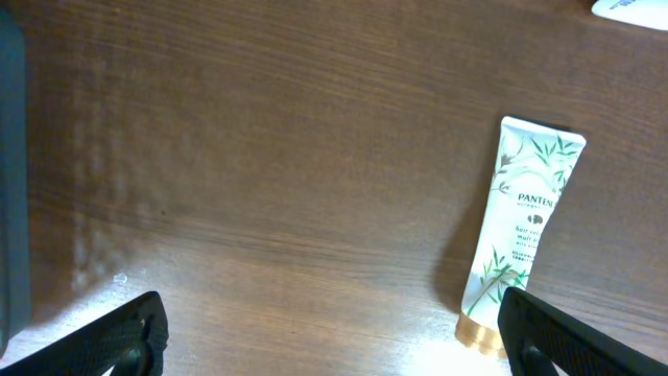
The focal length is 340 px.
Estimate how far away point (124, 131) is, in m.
0.312
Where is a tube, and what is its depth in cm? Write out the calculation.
Location: (539, 149)
Opposite edges: (486, 353), (545, 126)
Size in the image = √((545 - 486)² + (353 - 126)²) = 235 px
Physical size ≈ 21.2 cm
Distance = focal length × physical size / size in the image = 340 × 21.2 / 235 = 30.7 cm
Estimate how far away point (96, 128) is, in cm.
31.2
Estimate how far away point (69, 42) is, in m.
0.296
